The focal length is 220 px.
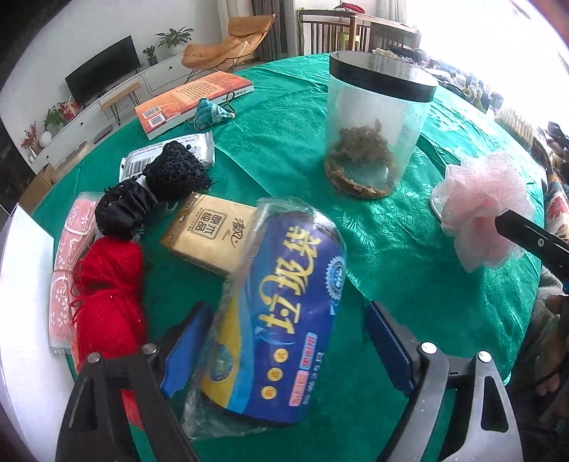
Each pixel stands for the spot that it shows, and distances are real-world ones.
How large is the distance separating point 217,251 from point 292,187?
9.7cm

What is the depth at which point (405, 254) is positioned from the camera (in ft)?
0.529

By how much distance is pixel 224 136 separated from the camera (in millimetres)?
253

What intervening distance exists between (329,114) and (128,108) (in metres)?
2.675

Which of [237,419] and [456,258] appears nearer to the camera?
[237,419]

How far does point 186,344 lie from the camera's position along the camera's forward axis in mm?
78

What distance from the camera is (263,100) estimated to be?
11.85 inches

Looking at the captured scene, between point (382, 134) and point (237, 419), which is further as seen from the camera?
point (382, 134)

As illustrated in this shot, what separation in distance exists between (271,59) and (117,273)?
8.976 feet

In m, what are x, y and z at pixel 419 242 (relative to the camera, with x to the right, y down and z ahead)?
(0.114, -0.002, 0.166)

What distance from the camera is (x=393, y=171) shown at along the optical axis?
16.3 centimetres

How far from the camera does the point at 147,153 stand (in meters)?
0.206

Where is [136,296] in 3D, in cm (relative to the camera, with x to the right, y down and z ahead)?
(-11.6, 4.0, 13.5)

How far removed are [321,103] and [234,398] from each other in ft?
1.197

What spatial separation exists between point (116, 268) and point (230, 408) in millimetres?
124

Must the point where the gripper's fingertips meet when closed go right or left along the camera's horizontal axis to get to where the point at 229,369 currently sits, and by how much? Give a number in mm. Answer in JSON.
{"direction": "left", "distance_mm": 25}

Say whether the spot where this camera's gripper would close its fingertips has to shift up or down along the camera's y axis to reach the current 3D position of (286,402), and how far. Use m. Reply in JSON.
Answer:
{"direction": "down", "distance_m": 0.034}

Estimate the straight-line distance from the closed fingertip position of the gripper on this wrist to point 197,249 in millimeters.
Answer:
73

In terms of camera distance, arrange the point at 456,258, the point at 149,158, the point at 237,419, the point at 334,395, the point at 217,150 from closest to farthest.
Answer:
the point at 237,419 → the point at 334,395 → the point at 456,258 → the point at 149,158 → the point at 217,150

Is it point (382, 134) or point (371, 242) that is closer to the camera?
point (382, 134)

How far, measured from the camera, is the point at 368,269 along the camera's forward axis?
15.7cm

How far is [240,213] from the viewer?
0.158 meters

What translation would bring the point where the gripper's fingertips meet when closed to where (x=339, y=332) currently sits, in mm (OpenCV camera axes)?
(35, 25, 7)

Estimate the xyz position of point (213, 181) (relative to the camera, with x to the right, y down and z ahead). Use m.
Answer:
(-0.077, -0.066, 0.213)

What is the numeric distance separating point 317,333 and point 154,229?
0.182m

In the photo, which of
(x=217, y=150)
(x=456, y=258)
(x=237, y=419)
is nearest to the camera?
(x=237, y=419)

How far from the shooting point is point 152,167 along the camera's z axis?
0.546 ft
